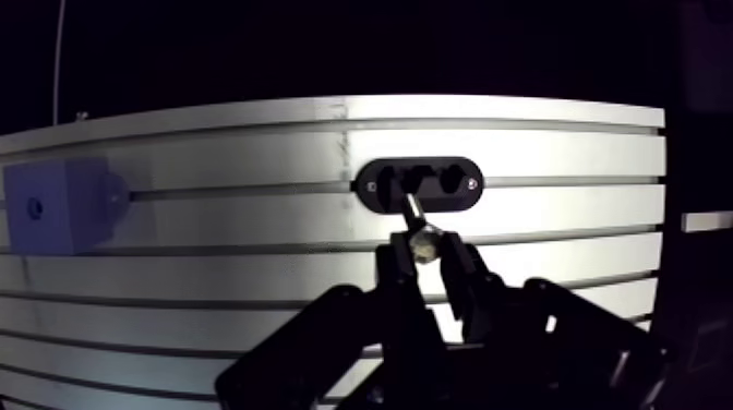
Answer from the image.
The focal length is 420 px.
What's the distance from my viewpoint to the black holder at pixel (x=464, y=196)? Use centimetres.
32.6 centimetres.
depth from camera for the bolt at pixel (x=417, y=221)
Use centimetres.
18.7 centimetres.
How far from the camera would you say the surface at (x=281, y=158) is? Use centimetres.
33.4 centimetres.
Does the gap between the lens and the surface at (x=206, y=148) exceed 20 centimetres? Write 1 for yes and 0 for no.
1
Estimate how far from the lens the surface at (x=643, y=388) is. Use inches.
3.4 inches.
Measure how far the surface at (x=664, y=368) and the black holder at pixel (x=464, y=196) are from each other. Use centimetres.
24.5 centimetres.
